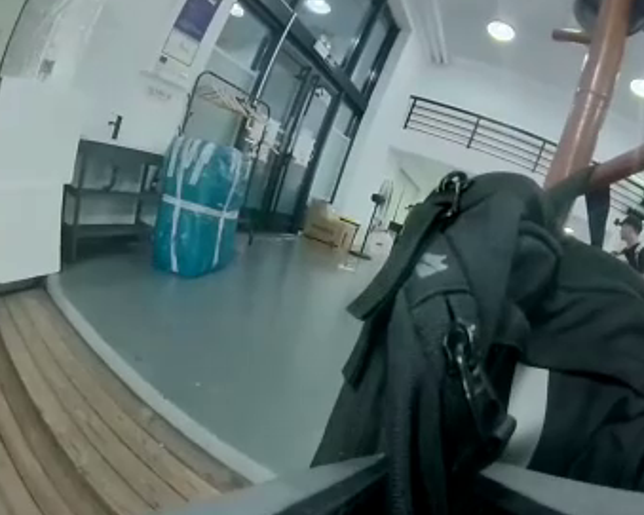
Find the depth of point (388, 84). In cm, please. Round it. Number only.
499

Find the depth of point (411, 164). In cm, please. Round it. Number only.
610

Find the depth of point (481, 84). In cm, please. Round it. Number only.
500

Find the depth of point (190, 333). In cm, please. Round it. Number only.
138

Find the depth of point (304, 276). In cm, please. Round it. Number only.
283

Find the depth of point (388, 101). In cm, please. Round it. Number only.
519

